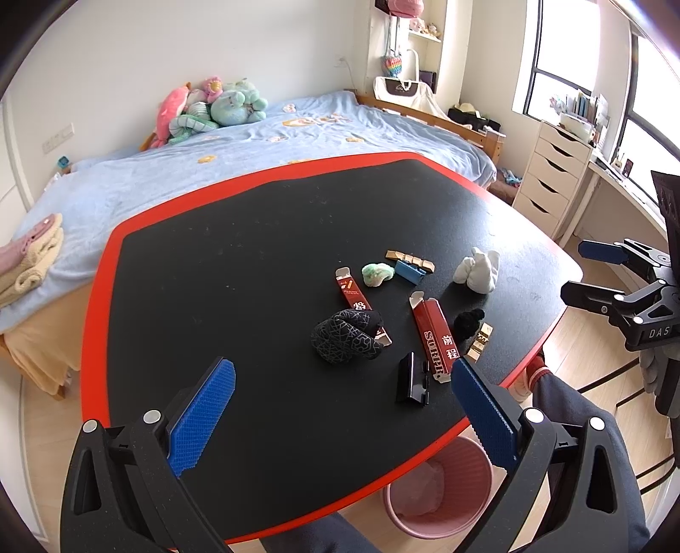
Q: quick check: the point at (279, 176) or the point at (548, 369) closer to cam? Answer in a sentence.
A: Of the two, the point at (279, 176) and the point at (548, 369), the one nearest the camera is the point at (279, 176).
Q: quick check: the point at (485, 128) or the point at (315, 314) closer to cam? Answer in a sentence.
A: Of the two, the point at (485, 128) and the point at (315, 314), the one nearest the camera is the point at (315, 314).
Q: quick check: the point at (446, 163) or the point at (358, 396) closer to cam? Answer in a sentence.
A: Of the two, the point at (446, 163) and the point at (358, 396), the one nearest the camera is the point at (358, 396).
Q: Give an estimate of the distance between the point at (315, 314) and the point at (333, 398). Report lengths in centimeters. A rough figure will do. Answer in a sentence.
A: The actual distance between the point at (315, 314) and the point at (333, 398) is close to 8 centimeters.
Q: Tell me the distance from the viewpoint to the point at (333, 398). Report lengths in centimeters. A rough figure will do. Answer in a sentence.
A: From the viewpoint of this photo, the point at (333, 398) is 19 centimeters away.
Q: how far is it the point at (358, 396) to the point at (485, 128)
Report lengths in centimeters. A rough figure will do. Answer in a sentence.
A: As the crow flies, the point at (358, 396) to the point at (485, 128) is 219 centimeters.
